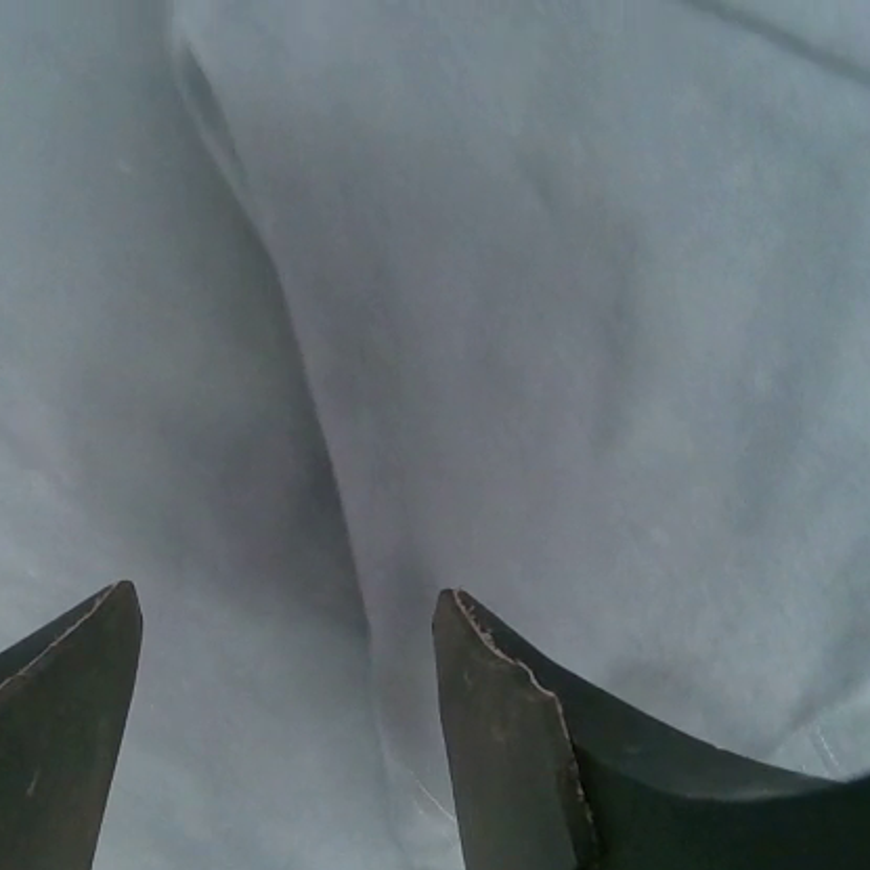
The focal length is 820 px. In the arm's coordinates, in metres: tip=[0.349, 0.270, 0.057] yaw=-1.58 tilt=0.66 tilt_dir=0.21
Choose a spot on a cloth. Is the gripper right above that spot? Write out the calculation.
Cloth: at (577, 313)
Going straight down, the gripper lands at: (318, 551)
Gap right in the picture: about 0.051 m
Gap up in the picture: about 0.052 m
Picture right, in the arm's axes = (cos(yaw), sin(yaw)) = (cos(-1.58), sin(-1.58)) = (-0.009, -1.000)
Picture up, in the arm's axes = (-sin(yaw), cos(yaw)) = (1.000, -0.009)
Move = gap right * picture right + gap up * picture up = 0.051 * (-0.009, -1.000) + 0.052 * (1.000, -0.009) = (0.052, -0.051) m
Goal = tip + move = (0.349, 0.270) + (0.052, -0.051) = (0.401, 0.219) m
Distance to move = sqrt(0.052^2 + (-0.051)^2) = 0.073 m
Lined up (within 0.02 m)? 0.073 >= 0.02, so no
